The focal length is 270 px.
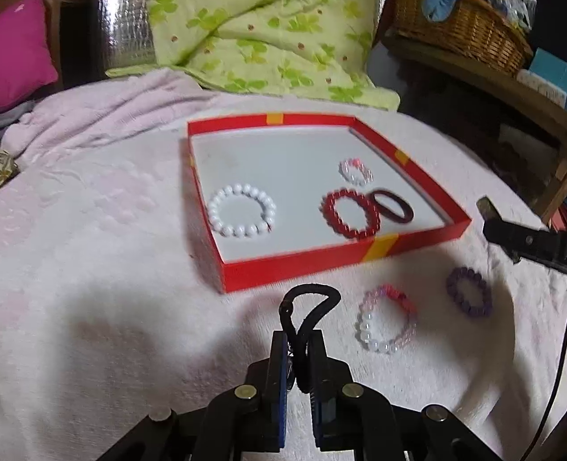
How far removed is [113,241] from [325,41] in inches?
33.39

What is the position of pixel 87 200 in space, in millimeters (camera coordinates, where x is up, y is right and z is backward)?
(42, -217, -247)

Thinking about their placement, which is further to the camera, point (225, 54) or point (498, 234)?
point (225, 54)

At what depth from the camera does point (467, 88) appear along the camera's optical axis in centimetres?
84.6

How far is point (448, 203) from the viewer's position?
0.918 feet

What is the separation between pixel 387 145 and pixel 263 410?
1.254ft

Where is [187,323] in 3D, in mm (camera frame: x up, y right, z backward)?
(-59, -64, -165)

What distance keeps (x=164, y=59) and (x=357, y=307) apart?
860mm

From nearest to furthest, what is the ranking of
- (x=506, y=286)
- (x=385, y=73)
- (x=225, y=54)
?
(x=506, y=286) < (x=225, y=54) < (x=385, y=73)

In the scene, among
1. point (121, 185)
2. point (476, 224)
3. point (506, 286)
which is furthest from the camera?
point (476, 224)

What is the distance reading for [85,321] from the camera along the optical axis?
15.0cm

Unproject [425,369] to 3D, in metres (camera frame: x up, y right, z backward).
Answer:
(-0.094, 0.100, -0.154)

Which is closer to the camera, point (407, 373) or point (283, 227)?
point (407, 373)

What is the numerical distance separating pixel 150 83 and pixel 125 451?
1.845 ft

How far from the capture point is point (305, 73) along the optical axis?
71.6 centimetres

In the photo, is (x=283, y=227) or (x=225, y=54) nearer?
(x=283, y=227)

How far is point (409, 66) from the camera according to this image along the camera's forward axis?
930 mm

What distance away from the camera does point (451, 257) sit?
0.797ft

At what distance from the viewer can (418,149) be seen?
0.474m

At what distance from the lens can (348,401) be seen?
62 mm

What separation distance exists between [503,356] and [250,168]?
318 millimetres

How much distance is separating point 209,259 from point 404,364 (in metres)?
0.166

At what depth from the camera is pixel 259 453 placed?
0.364ft
